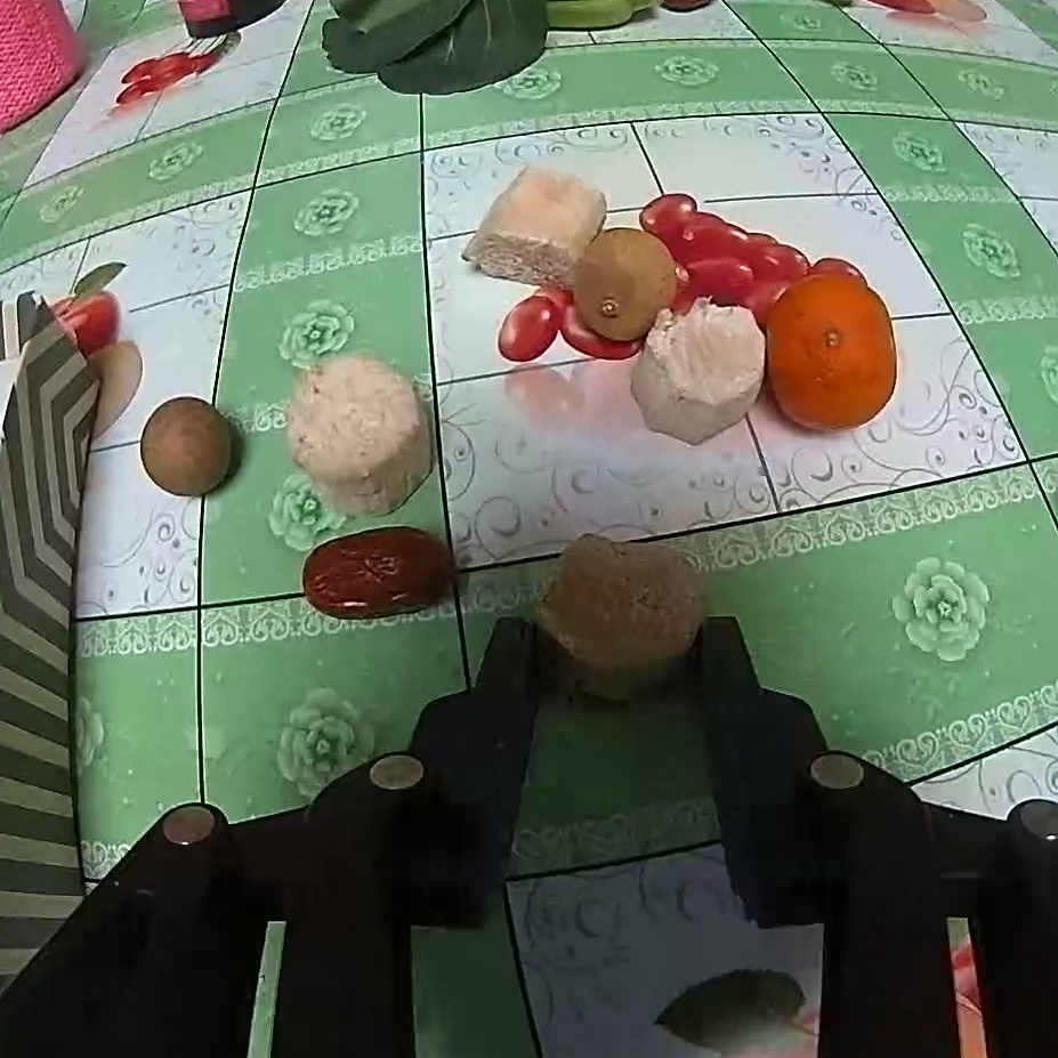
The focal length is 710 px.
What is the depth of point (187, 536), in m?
0.137
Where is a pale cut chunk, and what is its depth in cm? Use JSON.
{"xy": [543, 221], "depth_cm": 15.3}
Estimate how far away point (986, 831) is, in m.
0.069
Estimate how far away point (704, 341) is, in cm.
14.1
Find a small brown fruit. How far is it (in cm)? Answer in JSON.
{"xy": [626, 277], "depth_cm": 14.9}
